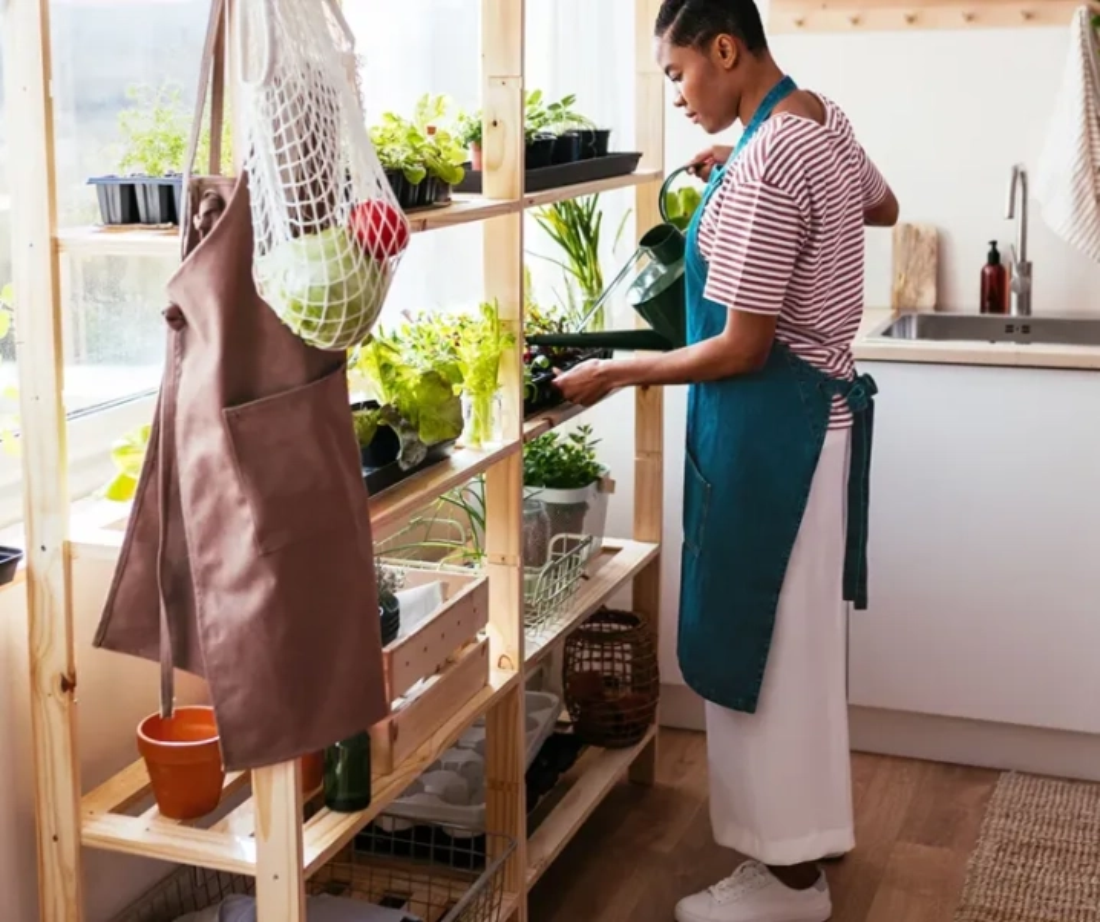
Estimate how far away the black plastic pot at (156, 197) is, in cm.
190.7
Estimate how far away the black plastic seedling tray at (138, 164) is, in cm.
208.6
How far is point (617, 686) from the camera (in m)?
3.19
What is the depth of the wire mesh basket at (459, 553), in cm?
289.5
